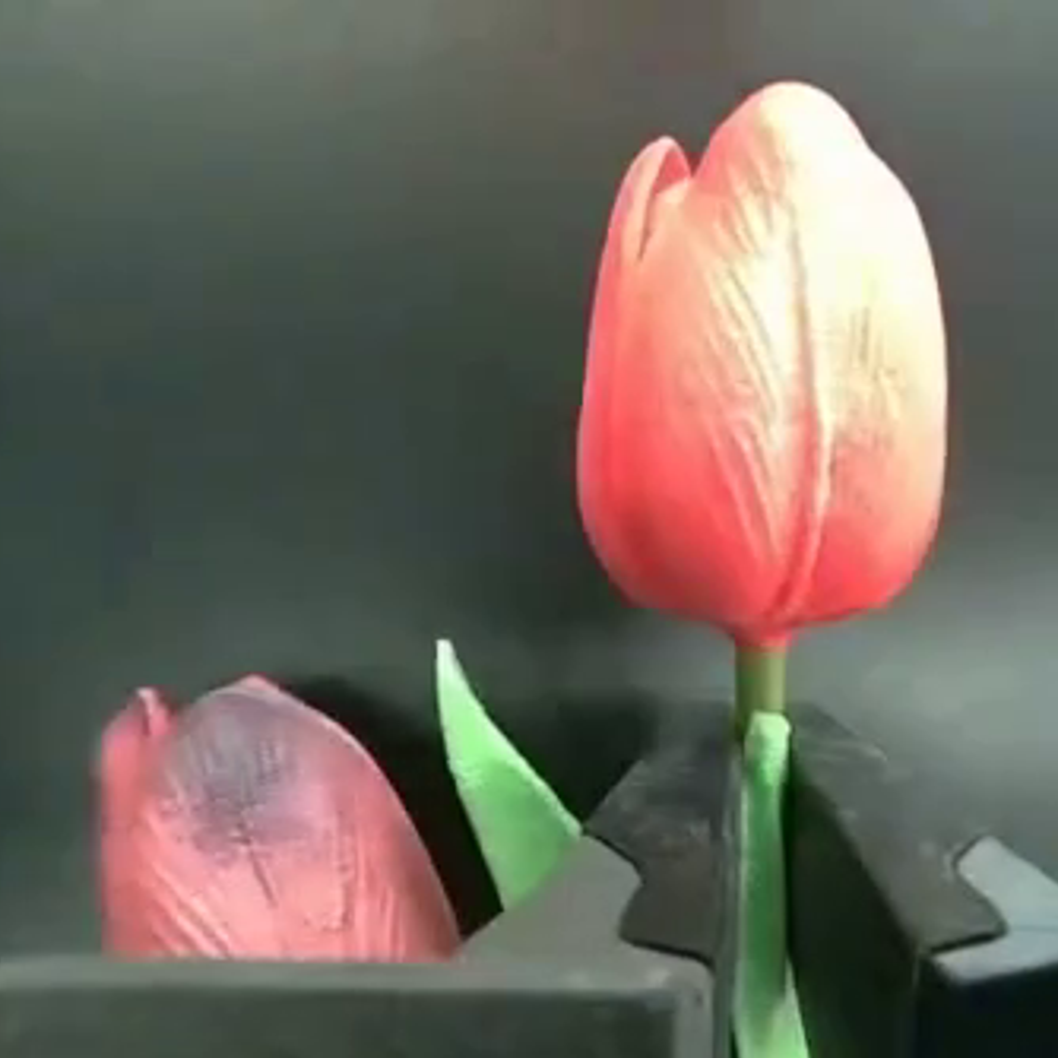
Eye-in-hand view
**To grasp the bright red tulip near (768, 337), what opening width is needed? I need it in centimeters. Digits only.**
3.2

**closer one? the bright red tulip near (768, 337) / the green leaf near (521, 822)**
bright red tulip

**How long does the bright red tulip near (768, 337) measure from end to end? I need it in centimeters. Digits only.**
5.0

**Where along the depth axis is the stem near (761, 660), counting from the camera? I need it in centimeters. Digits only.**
9.9

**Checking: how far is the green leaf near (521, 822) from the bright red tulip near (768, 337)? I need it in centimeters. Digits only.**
6.3

